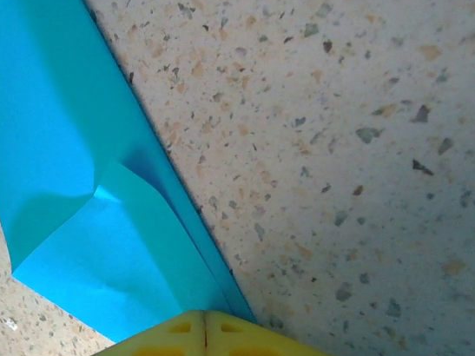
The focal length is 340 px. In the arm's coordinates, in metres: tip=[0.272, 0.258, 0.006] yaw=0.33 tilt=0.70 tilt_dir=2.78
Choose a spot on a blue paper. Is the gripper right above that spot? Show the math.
Blue paper: at (108, 237)
Spot straight below the gripper: (211, 326)
Gap right in the image: about -0.037 m
Gap up in the image: about 0.023 m
Image right, in the arm's axes = (cos(yaw), sin(yaw)) = (cos(0.33), sin(0.33)) = (0.946, 0.324)
Image up, in the arm's axes = (-sin(yaw), cos(yaw)) = (-0.324, 0.946)
Move = gap right * image right + gap up * image up = -0.037 * (0.946, 0.324) + 0.023 * (-0.324, 0.946) = (-0.042, 0.010) m
Goal = tip + move = (0.272, 0.258) + (-0.042, 0.010) = (0.230, 0.268) m
Distance to move = sqrt((-0.042)^2 + 0.010^2) = 0.043 m
Lined up (within 0.02 m)? 0.043 >= 0.02, so no
